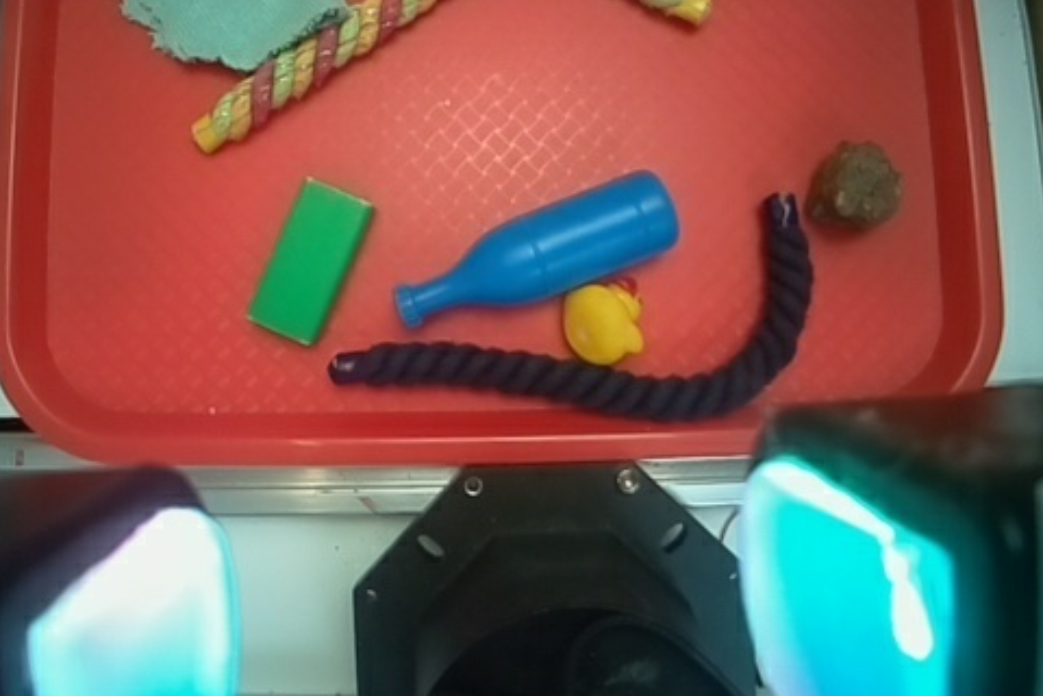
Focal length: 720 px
Query: Moving the green block at pixel (313, 264) toward the blue bottle: is that a move to the left or to the right in this view?
Result: right
Query: Imagine someone sliding the green block at pixel (313, 264) over to the yellow duck. Right or left, in the image?
Result: right
Query: From the viewpoint of the camera, is the red tray at pixel (487, 416) to the right or left of the green block at pixel (313, 264)?
Result: right
Query: In the image, should the green block at pixel (313, 264) move up or down to reach the red tray at pixel (487, 416)?
Result: down
Query: Is the green block at pixel (313, 264) too wide to fit between gripper fingers that open to 6.5 centimeters? Yes or no?
Result: no
Query: For moving the blue bottle to the red tray at pixel (487, 416), state the direction in the image: up or down.
Result: down
